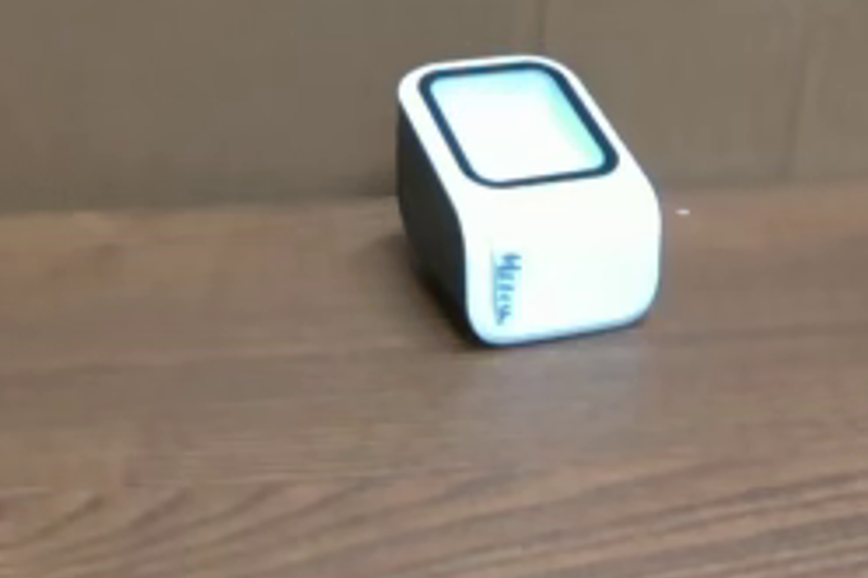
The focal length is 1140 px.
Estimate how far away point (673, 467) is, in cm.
40.9
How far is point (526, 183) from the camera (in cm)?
47.2
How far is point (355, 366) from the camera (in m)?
0.47
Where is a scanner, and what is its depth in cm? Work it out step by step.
Pixel: (526, 201)
Endpoints: (403, 216), (645, 176)
Span in pixels = sqrt((645 - 403)^2 + (216 - 176)^2) = 245 px
True span ≈ 10.7 cm
Distance = focal length * true span / span in pixels = 1140 * 10.7 / 245 = 49.8 cm
